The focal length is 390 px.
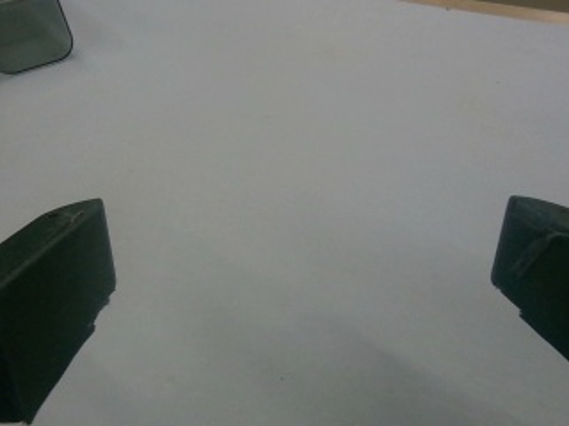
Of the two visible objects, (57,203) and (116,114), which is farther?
(116,114)

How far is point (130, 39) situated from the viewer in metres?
0.318

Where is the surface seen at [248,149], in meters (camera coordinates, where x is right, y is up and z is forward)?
(-0.020, 0.034, 0.208)

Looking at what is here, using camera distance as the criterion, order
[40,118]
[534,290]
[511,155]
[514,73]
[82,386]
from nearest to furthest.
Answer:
[534,290] < [82,386] < [511,155] < [40,118] < [514,73]

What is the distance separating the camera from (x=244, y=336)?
132 millimetres

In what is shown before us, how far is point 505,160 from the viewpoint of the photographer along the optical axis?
0.197 meters

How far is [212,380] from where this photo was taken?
0.397ft

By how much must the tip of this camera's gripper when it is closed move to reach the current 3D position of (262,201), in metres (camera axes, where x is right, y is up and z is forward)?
(-0.016, 0.012, 0.067)

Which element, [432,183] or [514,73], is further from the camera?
[514,73]

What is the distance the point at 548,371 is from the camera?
122mm

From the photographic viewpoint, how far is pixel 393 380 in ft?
0.395

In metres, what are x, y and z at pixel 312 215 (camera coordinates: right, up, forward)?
(0.012, -0.001, 0.172)

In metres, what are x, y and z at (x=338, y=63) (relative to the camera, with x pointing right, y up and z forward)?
(0.039, 0.109, 0.281)

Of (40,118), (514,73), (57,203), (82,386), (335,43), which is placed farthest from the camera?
(335,43)

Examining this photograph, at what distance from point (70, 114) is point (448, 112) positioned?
23.1 cm

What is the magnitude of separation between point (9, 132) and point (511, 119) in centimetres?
29.2

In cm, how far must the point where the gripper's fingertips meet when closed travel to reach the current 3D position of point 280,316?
4.0

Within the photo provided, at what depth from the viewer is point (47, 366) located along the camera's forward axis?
6.5 cm

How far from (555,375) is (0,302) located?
0.483 ft

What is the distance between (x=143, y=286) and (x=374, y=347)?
0.088 m

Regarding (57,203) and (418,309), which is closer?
(418,309)

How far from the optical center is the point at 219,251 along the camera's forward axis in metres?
0.159

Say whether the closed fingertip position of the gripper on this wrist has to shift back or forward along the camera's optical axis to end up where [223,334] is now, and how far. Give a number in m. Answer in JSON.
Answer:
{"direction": "forward", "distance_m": 0.020}

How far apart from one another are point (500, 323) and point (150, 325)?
12.2 cm

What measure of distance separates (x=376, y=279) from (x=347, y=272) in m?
0.011

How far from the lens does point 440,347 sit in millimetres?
128

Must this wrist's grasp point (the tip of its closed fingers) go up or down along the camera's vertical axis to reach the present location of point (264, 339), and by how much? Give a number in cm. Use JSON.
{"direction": "down", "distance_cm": 3.7}
